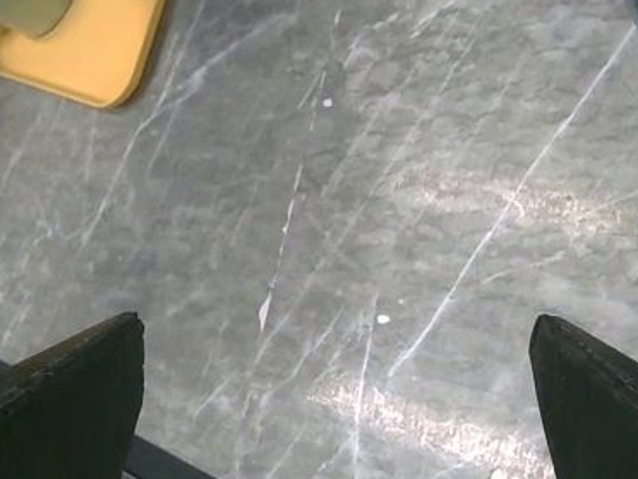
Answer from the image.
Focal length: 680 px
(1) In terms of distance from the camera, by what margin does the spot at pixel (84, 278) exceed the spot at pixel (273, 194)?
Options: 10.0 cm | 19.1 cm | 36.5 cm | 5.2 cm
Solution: 10.0 cm
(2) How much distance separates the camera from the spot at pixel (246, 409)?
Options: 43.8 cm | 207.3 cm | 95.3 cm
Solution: 43.8 cm
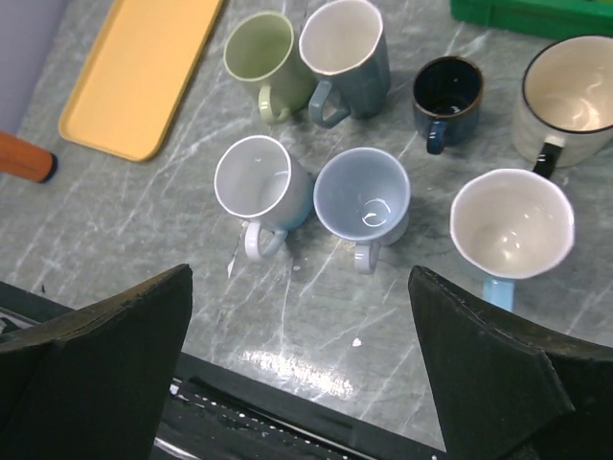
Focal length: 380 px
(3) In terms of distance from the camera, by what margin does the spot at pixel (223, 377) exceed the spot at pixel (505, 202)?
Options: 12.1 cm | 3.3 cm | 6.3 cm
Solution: 12.1 cm
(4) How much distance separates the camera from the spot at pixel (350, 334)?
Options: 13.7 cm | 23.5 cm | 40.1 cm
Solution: 40.1 cm
